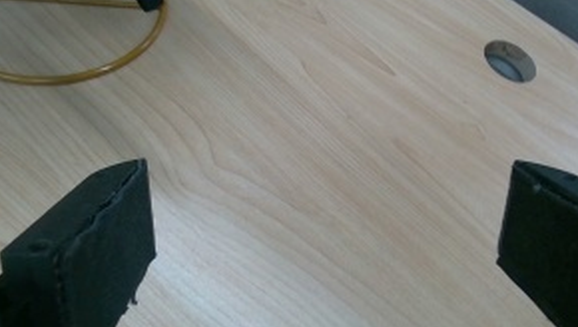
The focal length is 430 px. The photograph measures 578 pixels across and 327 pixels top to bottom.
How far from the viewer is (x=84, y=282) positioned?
0.226 ft

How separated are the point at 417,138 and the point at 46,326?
0.944ft

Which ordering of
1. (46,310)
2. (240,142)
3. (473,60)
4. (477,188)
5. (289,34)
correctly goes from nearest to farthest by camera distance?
(46,310), (240,142), (477,188), (289,34), (473,60)

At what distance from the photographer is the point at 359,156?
299 millimetres

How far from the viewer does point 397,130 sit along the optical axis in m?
0.32

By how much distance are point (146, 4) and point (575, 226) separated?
0.17m

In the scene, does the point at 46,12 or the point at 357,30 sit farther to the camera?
the point at 357,30

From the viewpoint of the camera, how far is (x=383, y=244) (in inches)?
10.60

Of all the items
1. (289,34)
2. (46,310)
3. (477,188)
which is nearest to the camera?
(46,310)

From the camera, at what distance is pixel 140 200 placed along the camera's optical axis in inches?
3.55

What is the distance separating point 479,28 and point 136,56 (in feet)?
1.00

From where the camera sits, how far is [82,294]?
0.07 metres

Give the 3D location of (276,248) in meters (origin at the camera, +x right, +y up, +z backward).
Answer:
(-0.008, -0.049, -0.254)

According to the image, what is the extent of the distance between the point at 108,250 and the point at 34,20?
289 millimetres

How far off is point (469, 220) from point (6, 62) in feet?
1.05

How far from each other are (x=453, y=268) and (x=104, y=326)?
24.0cm

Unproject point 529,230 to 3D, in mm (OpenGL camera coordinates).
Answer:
(48, -13, -86)

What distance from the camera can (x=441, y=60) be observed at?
36.6 centimetres

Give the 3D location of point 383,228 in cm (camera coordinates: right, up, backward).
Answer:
(6.0, -4.1, -27.5)

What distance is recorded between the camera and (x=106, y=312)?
0.08 m

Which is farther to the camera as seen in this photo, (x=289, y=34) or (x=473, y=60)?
(x=473, y=60)

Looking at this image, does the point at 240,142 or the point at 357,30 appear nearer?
the point at 240,142

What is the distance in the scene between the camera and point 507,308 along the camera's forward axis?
26.5cm
